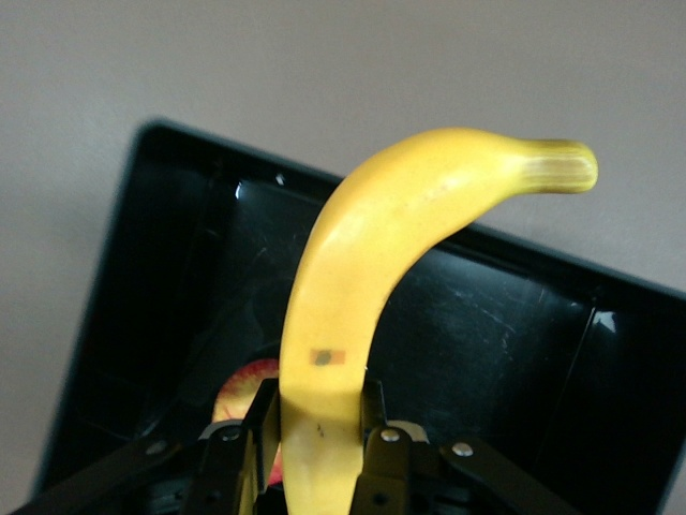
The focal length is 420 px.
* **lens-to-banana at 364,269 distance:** 13.0 centimetres
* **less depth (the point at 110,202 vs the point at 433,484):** The point at 433,484
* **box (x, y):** 161,269
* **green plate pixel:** No green plate in this image
